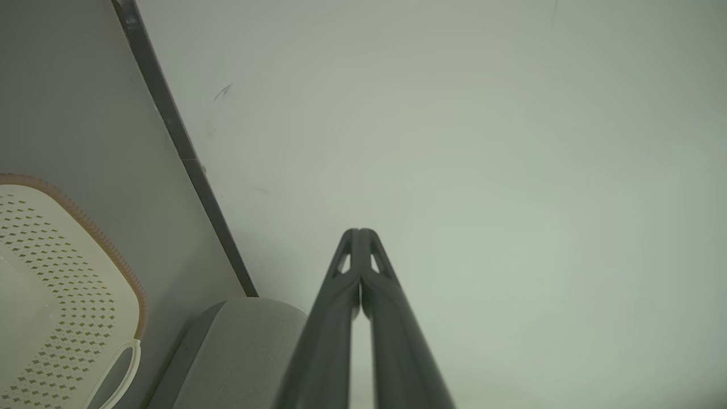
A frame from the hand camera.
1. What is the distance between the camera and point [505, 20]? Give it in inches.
15
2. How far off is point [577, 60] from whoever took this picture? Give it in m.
0.39
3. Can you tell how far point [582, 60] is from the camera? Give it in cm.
39
